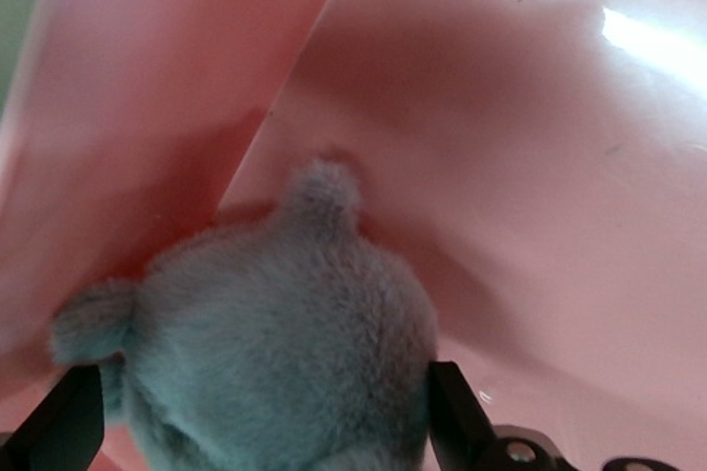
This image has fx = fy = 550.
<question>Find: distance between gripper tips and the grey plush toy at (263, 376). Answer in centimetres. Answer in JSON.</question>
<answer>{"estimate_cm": 3.7}</answer>
